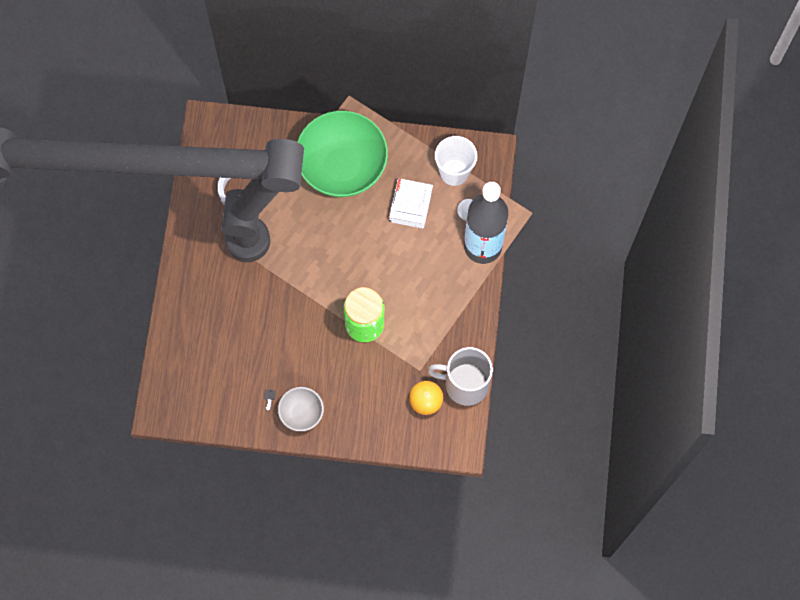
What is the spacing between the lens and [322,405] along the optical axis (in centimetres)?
308.3

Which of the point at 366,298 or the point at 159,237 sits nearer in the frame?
the point at 366,298

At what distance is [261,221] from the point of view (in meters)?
3.189

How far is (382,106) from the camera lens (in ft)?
12.632

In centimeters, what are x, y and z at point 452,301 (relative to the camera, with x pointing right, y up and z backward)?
(10.2, -0.3, -317.6)

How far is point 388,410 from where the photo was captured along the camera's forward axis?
10.207 feet

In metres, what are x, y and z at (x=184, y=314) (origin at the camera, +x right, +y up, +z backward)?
(-0.419, -0.028, -3.167)

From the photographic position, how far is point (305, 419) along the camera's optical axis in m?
3.101

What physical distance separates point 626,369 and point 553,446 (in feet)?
0.947

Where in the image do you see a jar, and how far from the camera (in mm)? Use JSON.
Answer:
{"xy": [364, 314], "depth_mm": 3034}

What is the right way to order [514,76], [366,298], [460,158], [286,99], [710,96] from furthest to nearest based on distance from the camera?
[286,99] → [514,76] → [460,158] → [366,298] → [710,96]

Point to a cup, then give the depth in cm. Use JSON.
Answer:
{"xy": [455, 159], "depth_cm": 325.9}

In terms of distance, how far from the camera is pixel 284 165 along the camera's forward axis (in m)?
2.777

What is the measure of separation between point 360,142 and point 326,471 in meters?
0.905

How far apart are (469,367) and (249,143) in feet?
2.099

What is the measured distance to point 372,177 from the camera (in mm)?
3228

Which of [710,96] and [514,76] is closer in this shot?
[710,96]

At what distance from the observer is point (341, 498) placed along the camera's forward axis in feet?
12.430

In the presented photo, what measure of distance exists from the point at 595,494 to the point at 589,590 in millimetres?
223
